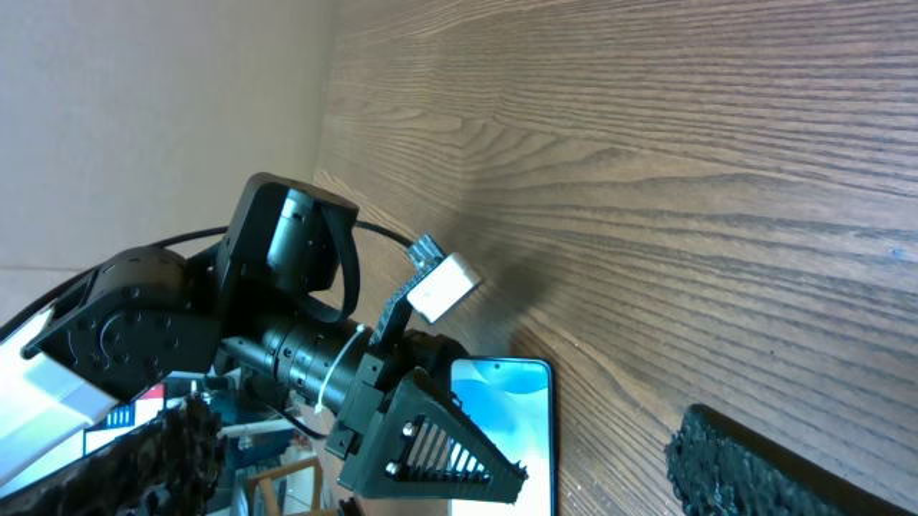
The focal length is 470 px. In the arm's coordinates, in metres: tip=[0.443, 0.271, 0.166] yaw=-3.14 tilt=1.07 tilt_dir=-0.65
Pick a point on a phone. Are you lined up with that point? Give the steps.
Phone: pixel (502, 387)
Going straight down, the gripper lands at: (793, 373)
Offset right in the image ≈ -0.170 m
Offset up in the image ≈ -0.026 m
Image right, in the arm's axes = (cos(yaw), sin(yaw)) = (cos(-3.14), sin(-3.14)) = (-1.000, -0.002)
Image up, in the arm's axes = (-sin(yaw), cos(yaw)) = (0.002, -1.000)
Move = offset right * image right + offset up * image up = -0.170 * (-1.000, -0.002) + (-0.026) * (0.002, -1.000) = (0.170, 0.026) m
Target = tip + move = (0.443, 0.271) + (0.170, 0.026) = (0.613, 0.297) m
Distance to move = sqrt(0.170^2 + 0.026^2) = 0.172 m
Lined up (within 0.02 m)? 0.172 >= 0.02, so no
